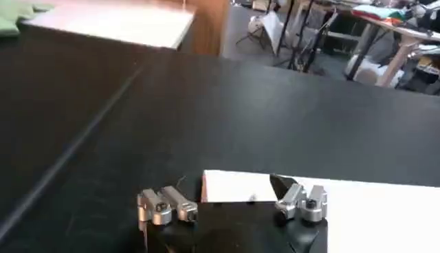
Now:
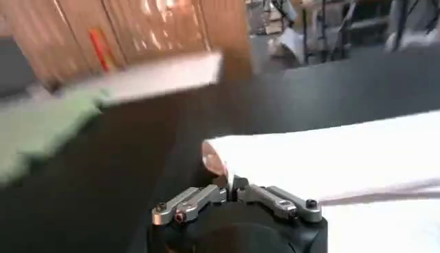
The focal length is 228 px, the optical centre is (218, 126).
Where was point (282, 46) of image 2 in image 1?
[262, 28]
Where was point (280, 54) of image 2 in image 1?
[258, 35]
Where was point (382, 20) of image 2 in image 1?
[354, 39]
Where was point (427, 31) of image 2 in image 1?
[379, 66]
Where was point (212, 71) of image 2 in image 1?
[176, 31]
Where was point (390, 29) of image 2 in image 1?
[356, 51]
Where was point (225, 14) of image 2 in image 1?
out of view
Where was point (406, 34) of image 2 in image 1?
[365, 60]
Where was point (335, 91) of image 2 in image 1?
[283, 104]
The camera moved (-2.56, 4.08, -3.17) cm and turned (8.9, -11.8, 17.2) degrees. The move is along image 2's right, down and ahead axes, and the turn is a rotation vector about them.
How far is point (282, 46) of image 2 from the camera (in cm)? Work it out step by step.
In image 1: (262, 28)
Lens distortion: small
With the camera's turn undone = (262, 28) rotated by (-8.9, 11.8, -17.2) degrees = (282, 48)
Disparity in y = 48 - 46 = 2 px, too small to triangulate
Depth by eye ~ 388.8 cm
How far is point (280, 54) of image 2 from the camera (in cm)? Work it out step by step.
In image 1: (258, 35)
Lens distortion: small
With the camera's turn undone = (258, 35) rotated by (-8.9, 11.8, -17.2) degrees = (281, 56)
Disparity in y = 56 - 54 = 2 px, too small to triangulate
Depth by eye ~ 389.5 cm
